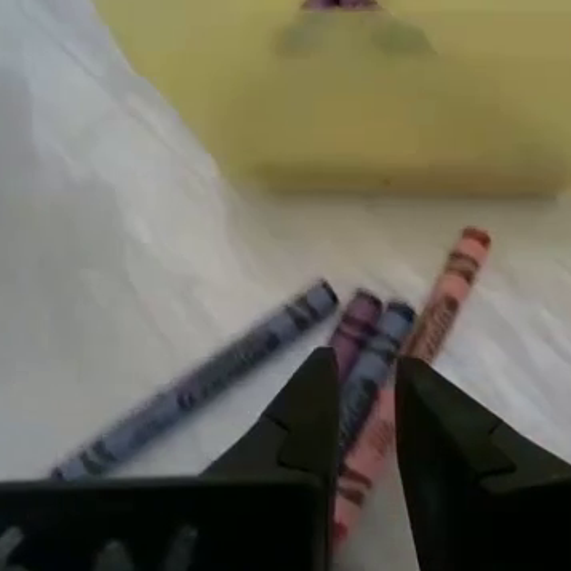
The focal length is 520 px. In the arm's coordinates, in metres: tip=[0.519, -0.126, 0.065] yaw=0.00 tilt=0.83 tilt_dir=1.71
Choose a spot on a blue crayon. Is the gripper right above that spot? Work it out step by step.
Blue crayon: pixel (387, 331)
Spot straight below the gripper: (378, 422)
Offset right in the image: about 0.005 m
Offset up in the image: about 0.027 m
Image right, in the arm's axes = (cos(yaw), sin(yaw)) = (cos(0.00), sin(0.00)) = (1.000, 0.000)
Image up, in the arm's axes = (-sin(yaw), cos(yaw)) = (0.000, 1.000)
Move = offset right * image right + offset up * image up = 0.005 * (1.000, 0.000) + 0.027 * (0.000, 1.000) = (0.005, 0.027) m
Goal = tip + move = (0.519, -0.126) + (0.005, 0.027) = (0.524, -0.099) m
Distance to move = sqrt(0.005^2 + 0.027^2) = 0.027 m
Lined up (within 0.02 m)? 0.027 >= 0.02, so no
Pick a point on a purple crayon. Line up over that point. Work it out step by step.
Purple crayon: pixel (355, 331)
Spot straight below the gripper: (378, 422)
Offset right in the image: about -0.005 m
Offset up in the image: about 0.028 m
Image right, in the arm's axes = (cos(yaw), sin(yaw)) = (cos(0.00), sin(0.00)) = (1.000, 0.000)
Image up, in the arm's axes = (-sin(yaw), cos(yaw)) = (0.000, 1.000)
Move = offset right * image right + offset up * image up = -0.005 * (1.000, 0.000) + 0.028 * (0.000, 1.000) = (-0.005, 0.028) m
Goal = tip + move = (0.519, -0.126) + (-0.005, 0.028) = (0.514, -0.098) m
Distance to move = sqrt((-0.005)^2 + 0.028^2) = 0.028 m
Lined up before the move (within 0.02 m)? 0.028 >= 0.02, so no
